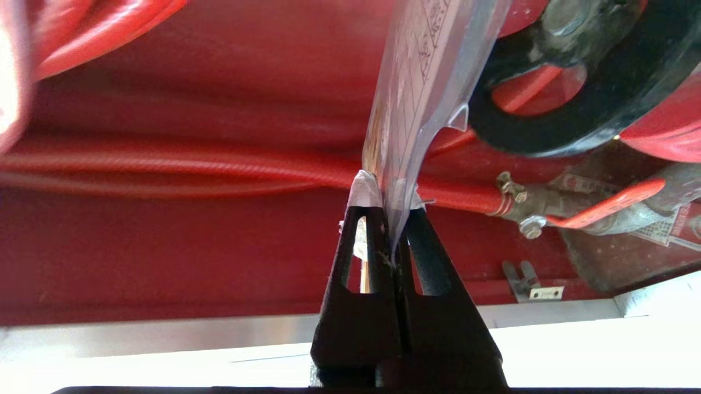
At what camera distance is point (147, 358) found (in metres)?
0.219

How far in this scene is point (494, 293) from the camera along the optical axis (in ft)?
1.115

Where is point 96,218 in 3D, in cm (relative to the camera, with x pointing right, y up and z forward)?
(-18.2, -1.3, 25.4)

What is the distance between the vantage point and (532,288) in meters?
0.340

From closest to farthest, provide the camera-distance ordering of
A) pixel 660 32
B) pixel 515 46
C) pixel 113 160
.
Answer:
pixel 660 32 → pixel 515 46 → pixel 113 160

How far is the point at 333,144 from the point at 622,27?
24.0 centimetres

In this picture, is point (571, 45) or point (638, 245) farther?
point (638, 245)

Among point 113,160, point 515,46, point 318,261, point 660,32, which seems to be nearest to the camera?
point 660,32

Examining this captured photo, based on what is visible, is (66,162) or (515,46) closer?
(515,46)

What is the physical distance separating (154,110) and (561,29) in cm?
27.1

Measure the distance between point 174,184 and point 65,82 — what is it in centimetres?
9.7

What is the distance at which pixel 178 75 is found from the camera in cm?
25.3

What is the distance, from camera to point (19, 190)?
245 mm

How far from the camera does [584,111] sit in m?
0.125

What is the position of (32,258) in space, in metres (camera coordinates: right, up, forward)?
(-0.205, -0.038, 0.229)

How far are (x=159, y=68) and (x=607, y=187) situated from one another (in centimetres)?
43.8

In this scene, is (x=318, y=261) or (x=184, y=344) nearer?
(x=184, y=344)

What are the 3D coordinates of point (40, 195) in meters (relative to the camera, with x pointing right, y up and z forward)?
(-0.217, 0.003, 0.248)

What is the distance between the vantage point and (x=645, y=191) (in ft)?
0.704

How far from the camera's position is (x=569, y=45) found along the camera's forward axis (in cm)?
13.2

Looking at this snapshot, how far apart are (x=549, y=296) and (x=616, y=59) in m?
0.283

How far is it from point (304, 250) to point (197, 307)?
9.1 centimetres

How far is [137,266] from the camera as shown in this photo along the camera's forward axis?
249mm
